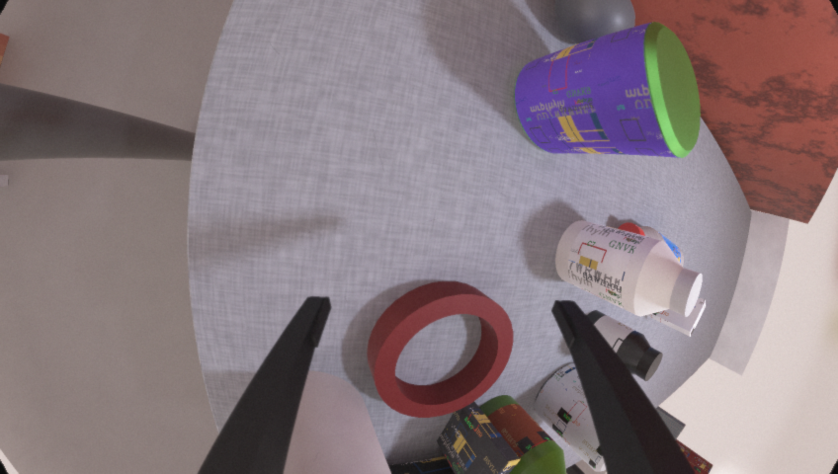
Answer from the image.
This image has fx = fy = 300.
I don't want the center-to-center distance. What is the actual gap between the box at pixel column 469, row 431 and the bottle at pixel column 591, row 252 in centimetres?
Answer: 13.3 centimetres.
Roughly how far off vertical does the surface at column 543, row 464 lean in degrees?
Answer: 31 deg.
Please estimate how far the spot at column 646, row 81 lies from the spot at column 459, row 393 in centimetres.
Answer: 22.7 centimetres.
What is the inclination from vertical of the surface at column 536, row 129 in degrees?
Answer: 0 deg.
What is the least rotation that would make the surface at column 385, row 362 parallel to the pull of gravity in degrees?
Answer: 90 deg.
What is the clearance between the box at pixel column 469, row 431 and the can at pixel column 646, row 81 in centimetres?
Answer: 21.4 centimetres.
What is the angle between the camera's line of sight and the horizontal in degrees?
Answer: 67 deg.
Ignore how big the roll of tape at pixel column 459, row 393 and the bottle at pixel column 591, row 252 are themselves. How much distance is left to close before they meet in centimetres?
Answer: 6.8 centimetres.
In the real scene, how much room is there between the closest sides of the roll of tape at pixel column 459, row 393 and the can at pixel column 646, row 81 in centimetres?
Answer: 11.1 centimetres.
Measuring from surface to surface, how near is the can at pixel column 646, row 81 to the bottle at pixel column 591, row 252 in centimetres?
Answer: 6.2 centimetres.
